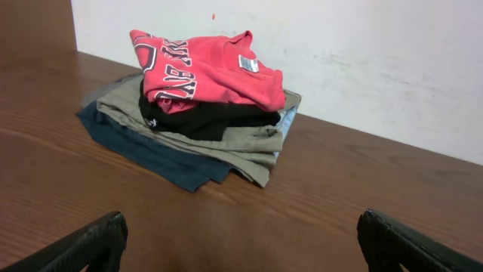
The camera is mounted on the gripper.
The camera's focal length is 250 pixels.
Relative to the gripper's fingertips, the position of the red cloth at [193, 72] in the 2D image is higher.
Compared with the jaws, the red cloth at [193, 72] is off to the left.
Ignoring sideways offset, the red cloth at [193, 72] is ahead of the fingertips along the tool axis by 290 mm.
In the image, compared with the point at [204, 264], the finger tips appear higher.
